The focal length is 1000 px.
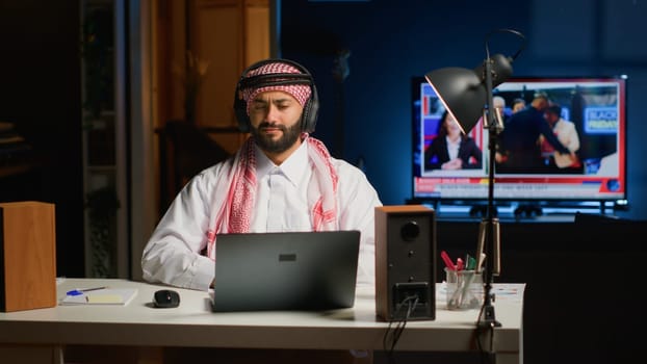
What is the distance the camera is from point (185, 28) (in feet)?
27.4

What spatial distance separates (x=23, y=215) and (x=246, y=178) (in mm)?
979

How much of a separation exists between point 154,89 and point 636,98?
3201 mm

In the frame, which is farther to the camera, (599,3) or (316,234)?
(599,3)

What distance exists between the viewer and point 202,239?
130 inches

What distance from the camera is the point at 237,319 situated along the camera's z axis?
246 cm

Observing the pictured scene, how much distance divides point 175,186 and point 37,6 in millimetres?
1934

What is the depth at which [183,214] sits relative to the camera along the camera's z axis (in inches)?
131

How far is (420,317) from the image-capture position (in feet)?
7.93

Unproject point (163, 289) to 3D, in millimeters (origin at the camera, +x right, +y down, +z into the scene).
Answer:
(-448, 302, 2799)

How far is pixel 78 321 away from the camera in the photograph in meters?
2.47

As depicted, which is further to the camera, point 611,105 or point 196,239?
point 611,105

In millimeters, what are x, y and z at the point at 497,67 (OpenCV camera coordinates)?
(443, -293, 2539)

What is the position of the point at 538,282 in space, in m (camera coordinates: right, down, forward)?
(0.86, 0.40, 3.99)

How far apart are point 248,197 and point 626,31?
409 centimetres

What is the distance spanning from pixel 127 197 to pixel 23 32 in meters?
1.18

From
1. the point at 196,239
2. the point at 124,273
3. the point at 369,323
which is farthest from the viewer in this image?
the point at 124,273

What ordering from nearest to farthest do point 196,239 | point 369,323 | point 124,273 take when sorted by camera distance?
point 369,323 → point 196,239 → point 124,273

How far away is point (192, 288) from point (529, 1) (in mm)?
4293

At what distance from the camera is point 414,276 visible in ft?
7.95

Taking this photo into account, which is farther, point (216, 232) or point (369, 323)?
point (216, 232)

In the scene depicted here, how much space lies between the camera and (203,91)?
325 inches

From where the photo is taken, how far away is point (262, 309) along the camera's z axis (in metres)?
2.54
